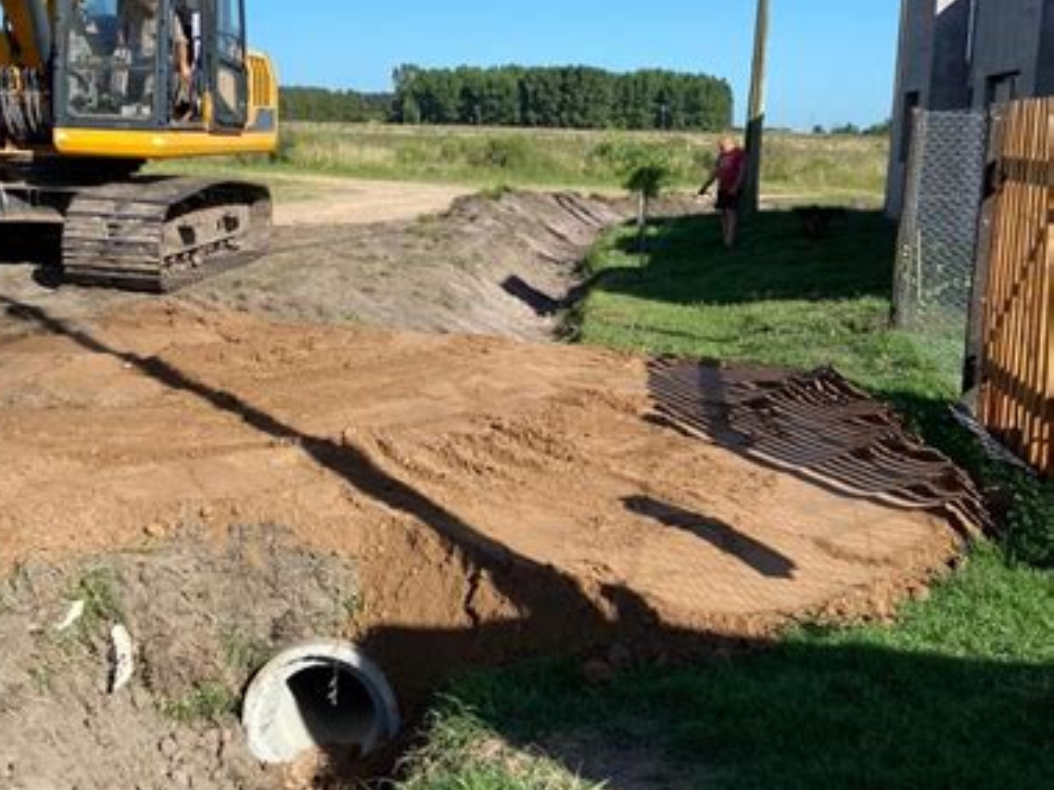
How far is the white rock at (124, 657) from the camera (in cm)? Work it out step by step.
Endpoints: (119, 621), (119, 692)
Real span: about 31.0 cm
Apparent span = 692 - 621 = 71 px
Focal length: about 1370 px
Distance from the camera = focal length * real span / apparent span = 1370 * 31.0 / 71 = 598.2 cm
